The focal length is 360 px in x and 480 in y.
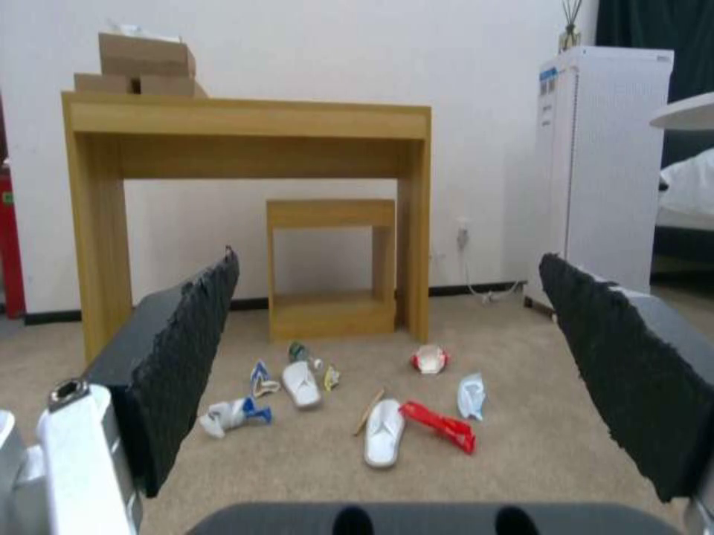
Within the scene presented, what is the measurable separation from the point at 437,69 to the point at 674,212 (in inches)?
66.50

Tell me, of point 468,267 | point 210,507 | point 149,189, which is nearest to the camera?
point 210,507

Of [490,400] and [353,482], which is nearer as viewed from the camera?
[353,482]

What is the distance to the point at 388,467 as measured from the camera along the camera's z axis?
89.0 centimetres

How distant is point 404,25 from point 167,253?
1638 millimetres

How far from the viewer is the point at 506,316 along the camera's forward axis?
1.910 metres

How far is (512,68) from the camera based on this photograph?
86.93 inches

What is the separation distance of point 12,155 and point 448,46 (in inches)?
91.38

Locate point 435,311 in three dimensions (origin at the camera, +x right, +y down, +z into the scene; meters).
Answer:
(0.437, 0.194, 1.986)

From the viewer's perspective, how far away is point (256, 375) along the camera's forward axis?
4.057 ft

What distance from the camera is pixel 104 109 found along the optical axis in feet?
4.097

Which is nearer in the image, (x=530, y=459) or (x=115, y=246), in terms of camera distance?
(x=530, y=459)

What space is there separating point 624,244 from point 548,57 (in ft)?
3.378

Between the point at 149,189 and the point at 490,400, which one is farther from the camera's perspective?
the point at 149,189

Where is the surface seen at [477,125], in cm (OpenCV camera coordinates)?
(74.5, -65.1, 220.5)

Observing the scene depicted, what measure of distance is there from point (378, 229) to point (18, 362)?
158.3 centimetres

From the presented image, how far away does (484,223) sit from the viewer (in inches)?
89.90

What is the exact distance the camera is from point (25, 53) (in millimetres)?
1697

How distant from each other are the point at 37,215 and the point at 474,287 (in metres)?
2.433

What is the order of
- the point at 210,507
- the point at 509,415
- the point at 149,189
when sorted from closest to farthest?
the point at 210,507
the point at 509,415
the point at 149,189

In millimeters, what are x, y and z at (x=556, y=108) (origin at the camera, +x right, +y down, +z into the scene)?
(998, -587, 1767)

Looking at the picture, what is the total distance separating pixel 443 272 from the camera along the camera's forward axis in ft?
7.415

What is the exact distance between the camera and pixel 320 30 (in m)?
1.969
